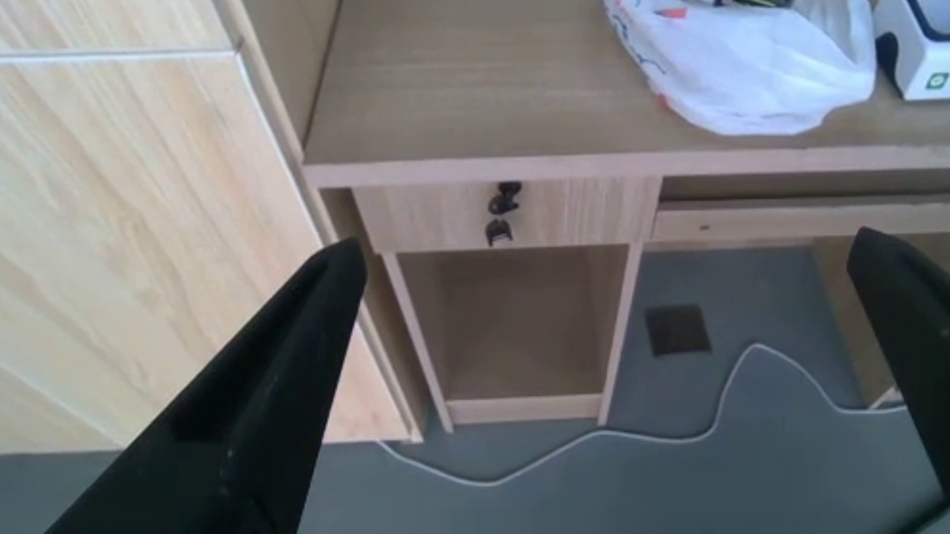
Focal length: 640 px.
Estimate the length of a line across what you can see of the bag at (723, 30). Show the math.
Physical size ≈ 24.4 cm
Opposite edges: (615, 30), (870, 30)
Size in the image = 870 - 615 = 255 px
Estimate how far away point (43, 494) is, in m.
1.033
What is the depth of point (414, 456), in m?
1.094
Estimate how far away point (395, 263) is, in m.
0.701
